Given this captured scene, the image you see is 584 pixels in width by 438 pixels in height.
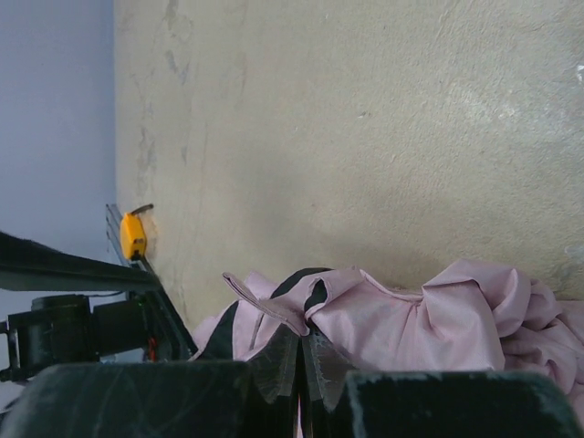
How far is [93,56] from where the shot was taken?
625mm

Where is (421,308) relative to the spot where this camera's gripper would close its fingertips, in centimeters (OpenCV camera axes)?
(3.3, -1.2, -3.4)

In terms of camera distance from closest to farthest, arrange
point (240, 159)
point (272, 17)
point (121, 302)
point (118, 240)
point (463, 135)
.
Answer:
point (463, 135)
point (272, 17)
point (240, 159)
point (121, 302)
point (118, 240)

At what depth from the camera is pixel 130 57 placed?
0.534 metres

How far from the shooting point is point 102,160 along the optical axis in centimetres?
69.1

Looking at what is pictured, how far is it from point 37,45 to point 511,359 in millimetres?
706

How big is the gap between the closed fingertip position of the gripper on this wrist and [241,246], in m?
0.154

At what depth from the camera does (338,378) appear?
0.271 ft

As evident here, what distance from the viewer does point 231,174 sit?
11.70 inches

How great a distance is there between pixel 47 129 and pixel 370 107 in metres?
0.627

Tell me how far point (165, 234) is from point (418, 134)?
1.207 ft

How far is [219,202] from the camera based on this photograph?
0.321 meters

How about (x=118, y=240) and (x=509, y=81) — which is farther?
(x=118, y=240)

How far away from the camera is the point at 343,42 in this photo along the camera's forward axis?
0.184 metres

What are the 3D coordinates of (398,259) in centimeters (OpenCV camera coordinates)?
(4.5, 1.7, 16.6)

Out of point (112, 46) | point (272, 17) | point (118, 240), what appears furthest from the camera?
point (118, 240)

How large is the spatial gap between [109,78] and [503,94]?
663 mm

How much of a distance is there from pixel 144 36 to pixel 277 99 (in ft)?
1.024

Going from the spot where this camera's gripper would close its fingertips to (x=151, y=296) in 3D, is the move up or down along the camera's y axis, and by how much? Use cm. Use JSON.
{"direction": "down", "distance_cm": 6.1}

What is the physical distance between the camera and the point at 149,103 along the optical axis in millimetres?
473

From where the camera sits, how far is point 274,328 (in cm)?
13.9

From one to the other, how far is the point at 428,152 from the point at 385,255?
0.159 ft

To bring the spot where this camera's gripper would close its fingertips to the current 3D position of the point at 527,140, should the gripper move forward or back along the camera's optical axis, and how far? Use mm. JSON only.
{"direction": "back", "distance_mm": 28}

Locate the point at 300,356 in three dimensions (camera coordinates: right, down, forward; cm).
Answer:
(0.2, 3.7, 10.6)

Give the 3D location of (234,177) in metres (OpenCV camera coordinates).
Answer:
(-0.042, -0.030, 0.293)

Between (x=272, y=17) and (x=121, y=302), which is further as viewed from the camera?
(x=121, y=302)

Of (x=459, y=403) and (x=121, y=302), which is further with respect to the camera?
(x=121, y=302)
